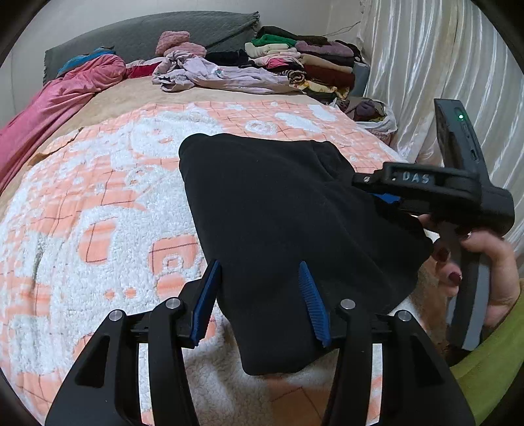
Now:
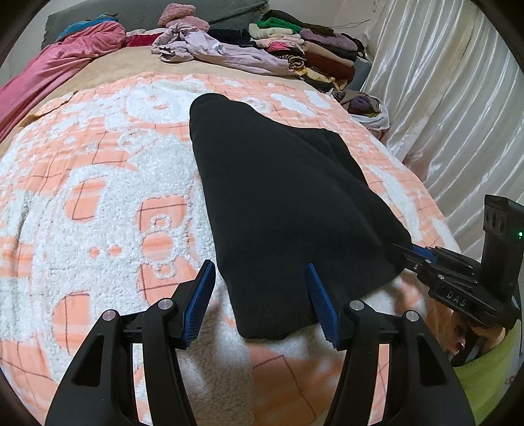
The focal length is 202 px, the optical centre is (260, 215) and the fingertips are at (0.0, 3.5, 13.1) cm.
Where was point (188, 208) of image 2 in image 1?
[199, 247]
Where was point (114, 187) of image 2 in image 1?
[124, 229]
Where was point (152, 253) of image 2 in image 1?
[166, 295]
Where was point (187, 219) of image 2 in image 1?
[199, 259]
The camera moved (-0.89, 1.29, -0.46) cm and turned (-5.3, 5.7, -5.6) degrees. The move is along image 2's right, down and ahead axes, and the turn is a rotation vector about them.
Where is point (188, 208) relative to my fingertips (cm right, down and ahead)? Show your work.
Same point in image 1: (199, 247)
Lens distortion: small
With the camera's turn undone = (199, 247) rotated by (5.3, -5.7, 5.6) degrees = (175, 222)
Disparity in y = 222 - 208 = 14 px
Pixels from centre = 222 - 215 = 7 px
Depth = (focal length × move down - pixels from centre × move ahead) / disparity = (202 × 1.29 - 7 × (-0.46)) / 14 = (260.58 - (-3.22)) / 14 = 263.8 / 14 = 18.8 cm
Right of the camera ≈ -7.1 cm
Down from the camera ≈ -0.7 cm
From the fingertips = (right, down, depth) - fingertips = (-7.1, -0.7, 18.8) - (0.0, 3.5, 13.1) = (-7.1, -4.2, 5.7) cm
If I closed now, would that point be between the fingertips? no
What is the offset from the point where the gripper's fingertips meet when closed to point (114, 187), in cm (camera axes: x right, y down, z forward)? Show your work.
Same point in image 1: (124, 229)
Lens distortion: too large to triangulate
Depth ≈ 16.4 cm
Right of the camera ≈ -14.9 cm
Down from the camera ≈ -2.8 cm
From the fingertips = (right, down, depth) - fingertips = (-14.9, -2.8, 16.4) - (0.0, 3.5, 13.1) = (-14.9, -6.3, 3.3) cm
If I closed now, would that point be between the fingertips? no
